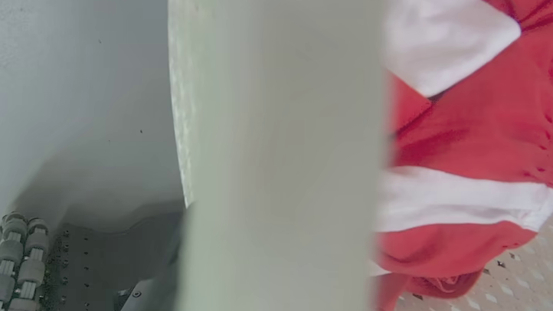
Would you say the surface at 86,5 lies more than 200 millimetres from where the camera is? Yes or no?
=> yes
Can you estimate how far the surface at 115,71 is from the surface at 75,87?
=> 4.4 centimetres
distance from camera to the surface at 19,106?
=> 36.3 centimetres
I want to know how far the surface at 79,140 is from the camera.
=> 40.0 centimetres
